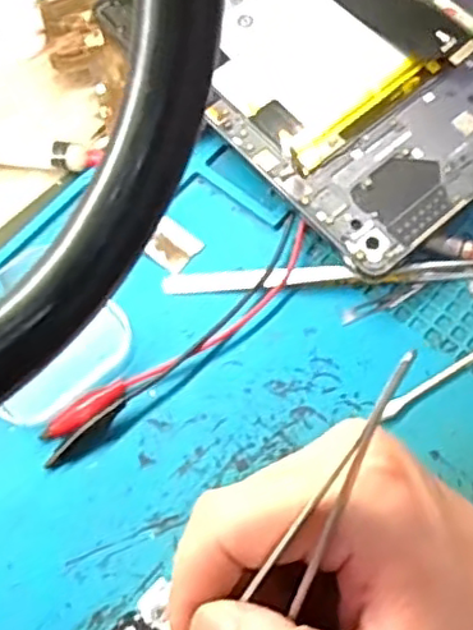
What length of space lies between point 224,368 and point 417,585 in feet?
0.455

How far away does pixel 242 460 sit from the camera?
0.983ft

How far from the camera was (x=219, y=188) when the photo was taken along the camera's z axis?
1.134 feet

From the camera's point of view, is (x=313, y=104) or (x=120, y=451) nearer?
(x=120, y=451)

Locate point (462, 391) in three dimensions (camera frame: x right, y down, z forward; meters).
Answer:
(0.093, 0.031, 0.305)

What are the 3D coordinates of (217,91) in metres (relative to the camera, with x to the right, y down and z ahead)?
(-0.009, -0.106, 0.347)

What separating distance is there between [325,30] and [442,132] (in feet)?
0.261

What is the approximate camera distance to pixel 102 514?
0.296 m

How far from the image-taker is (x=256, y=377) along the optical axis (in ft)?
1.025

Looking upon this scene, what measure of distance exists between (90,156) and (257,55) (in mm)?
94

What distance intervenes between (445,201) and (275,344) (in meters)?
0.097

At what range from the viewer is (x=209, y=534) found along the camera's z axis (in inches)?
8.06

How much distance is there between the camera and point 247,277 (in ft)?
1.069

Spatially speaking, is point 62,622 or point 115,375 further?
point 115,375

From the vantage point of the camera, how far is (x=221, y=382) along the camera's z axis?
313mm

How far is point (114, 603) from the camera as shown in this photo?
283 millimetres

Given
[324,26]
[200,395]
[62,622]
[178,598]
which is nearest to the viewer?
[178,598]

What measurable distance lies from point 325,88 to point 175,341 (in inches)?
5.44

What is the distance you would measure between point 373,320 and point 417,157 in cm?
7.7

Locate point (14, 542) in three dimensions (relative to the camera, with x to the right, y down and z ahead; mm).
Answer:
(-86, 88, 295)

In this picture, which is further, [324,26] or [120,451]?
[324,26]

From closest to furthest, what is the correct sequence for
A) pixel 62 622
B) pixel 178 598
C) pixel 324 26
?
pixel 178 598 < pixel 62 622 < pixel 324 26

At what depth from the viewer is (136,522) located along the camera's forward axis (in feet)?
0.965
